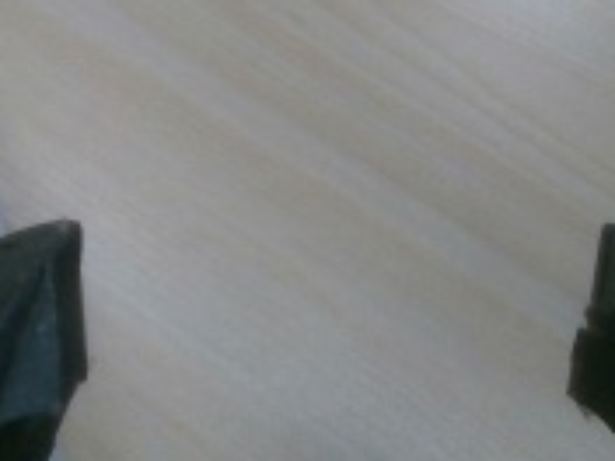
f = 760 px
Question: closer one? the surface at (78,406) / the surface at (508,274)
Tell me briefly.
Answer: The surface at (78,406), it seems.

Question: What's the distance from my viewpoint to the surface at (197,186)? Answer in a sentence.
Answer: The camera is 177mm from the surface at (197,186).

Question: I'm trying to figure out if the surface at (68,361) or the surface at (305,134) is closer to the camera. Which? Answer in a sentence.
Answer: The surface at (68,361) is closer to the camera.

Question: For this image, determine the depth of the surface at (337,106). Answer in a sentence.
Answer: The camera is 192mm from the surface at (337,106).

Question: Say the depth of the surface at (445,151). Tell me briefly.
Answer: Maybe 190mm.

